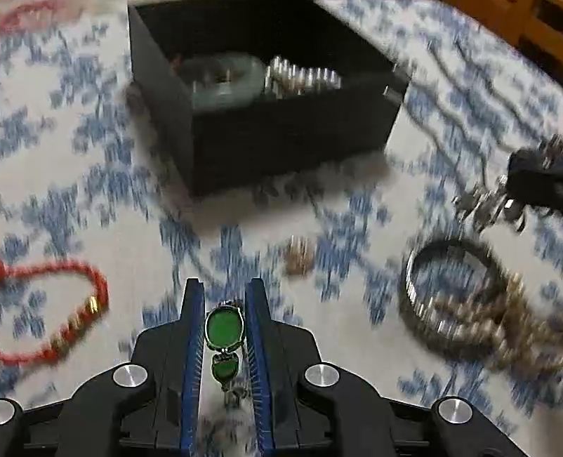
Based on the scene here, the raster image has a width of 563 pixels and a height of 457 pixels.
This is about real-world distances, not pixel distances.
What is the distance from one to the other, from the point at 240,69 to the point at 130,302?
0.578 ft

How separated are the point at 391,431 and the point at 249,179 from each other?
6.66 inches

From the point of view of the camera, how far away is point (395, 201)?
238mm

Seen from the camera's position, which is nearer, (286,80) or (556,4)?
(286,80)

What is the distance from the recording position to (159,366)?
0.087 m

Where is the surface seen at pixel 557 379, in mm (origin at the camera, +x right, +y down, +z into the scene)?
(143, 80, 179)

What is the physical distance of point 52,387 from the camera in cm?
14.3

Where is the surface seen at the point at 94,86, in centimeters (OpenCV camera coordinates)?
(-12.7, -9.6, 26.5)

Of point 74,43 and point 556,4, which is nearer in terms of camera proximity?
point 74,43

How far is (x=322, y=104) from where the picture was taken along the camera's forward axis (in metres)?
0.204

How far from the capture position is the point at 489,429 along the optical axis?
2.67 inches

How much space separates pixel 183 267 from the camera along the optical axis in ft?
0.623

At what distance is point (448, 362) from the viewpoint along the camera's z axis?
180mm

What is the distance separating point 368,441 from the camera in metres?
0.067

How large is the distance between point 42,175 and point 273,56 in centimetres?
18.9

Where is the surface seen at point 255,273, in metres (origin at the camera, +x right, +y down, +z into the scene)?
(-0.012, 0.020, 0.195)

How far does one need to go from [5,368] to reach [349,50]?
0.851 feet

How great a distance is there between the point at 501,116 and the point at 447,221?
0.504 feet

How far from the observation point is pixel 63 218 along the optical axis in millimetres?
194

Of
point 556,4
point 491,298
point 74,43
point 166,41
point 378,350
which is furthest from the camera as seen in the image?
point 556,4

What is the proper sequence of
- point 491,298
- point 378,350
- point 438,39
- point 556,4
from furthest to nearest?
point 556,4, point 438,39, point 491,298, point 378,350

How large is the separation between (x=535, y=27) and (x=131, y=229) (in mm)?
1415

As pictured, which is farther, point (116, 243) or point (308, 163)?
point (308, 163)
